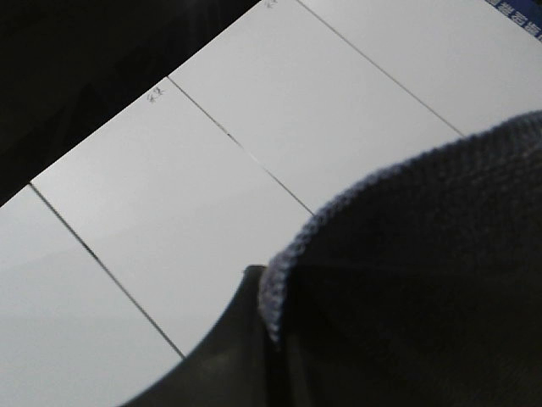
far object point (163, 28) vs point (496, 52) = point (163, 28)
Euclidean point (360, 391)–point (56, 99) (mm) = 2813
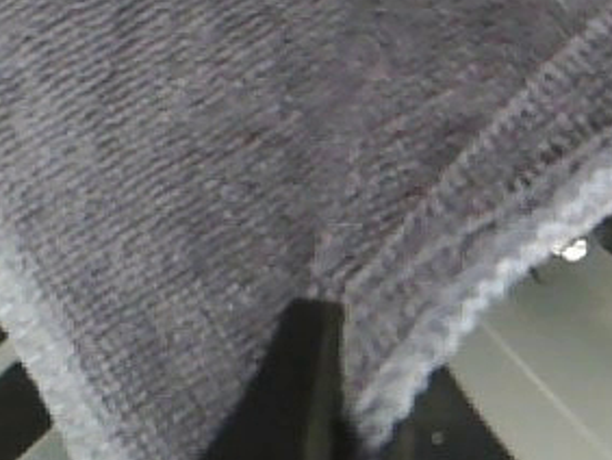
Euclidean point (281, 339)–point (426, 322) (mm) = 14
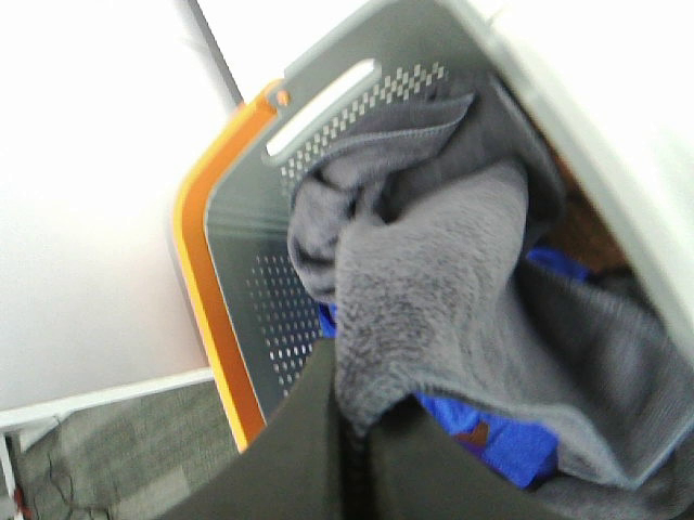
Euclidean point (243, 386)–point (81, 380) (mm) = 109
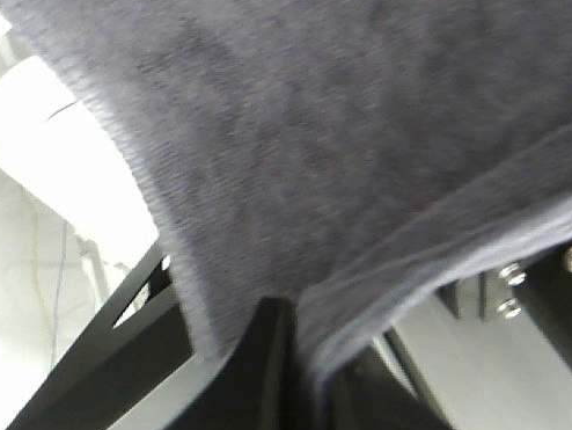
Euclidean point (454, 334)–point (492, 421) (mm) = 50
